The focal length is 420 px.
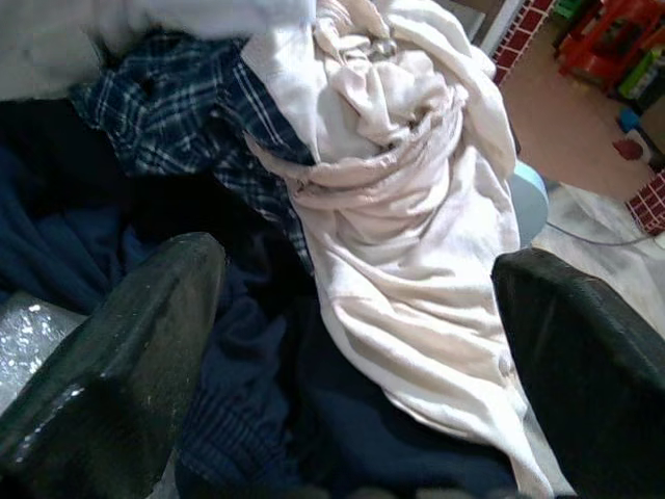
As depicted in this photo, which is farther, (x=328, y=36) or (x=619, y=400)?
(x=328, y=36)

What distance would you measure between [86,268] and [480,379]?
19.8 cm

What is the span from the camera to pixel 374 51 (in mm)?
241

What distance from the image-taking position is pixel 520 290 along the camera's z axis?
0.287ft

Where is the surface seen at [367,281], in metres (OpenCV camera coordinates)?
(0.017, 0.016, 0.210)

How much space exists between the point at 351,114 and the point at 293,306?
0.110m

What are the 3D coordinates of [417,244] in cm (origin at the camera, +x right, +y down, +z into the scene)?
(4.4, -0.2, 21.9)

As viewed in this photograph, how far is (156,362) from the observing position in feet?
0.217

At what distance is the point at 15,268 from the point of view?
195mm

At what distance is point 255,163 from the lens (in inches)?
9.20

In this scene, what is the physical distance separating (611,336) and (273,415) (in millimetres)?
186

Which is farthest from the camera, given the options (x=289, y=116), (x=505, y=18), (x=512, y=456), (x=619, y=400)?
(x=505, y=18)

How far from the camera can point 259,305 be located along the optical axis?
0.232 metres

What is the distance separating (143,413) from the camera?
6.4cm

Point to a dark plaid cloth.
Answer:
[178,99]

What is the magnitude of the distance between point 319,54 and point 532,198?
0.637ft

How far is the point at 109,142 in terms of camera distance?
0.231m

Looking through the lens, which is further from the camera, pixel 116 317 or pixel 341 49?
pixel 341 49
